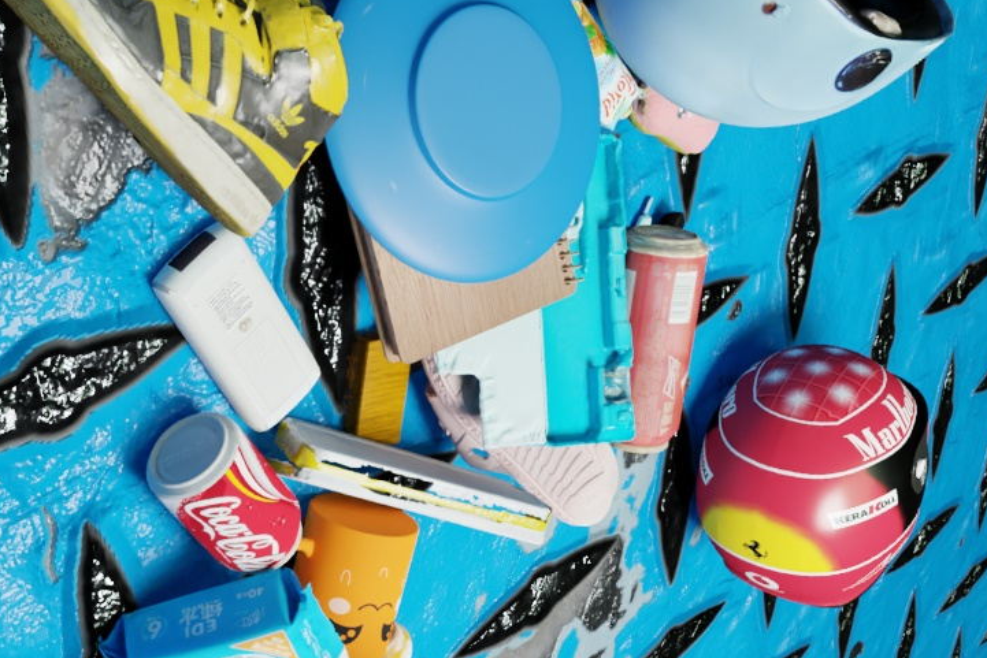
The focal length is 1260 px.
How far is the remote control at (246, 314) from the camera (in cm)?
76.9
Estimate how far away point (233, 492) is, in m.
0.747
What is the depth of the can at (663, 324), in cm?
96.8
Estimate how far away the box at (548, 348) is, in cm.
88.3
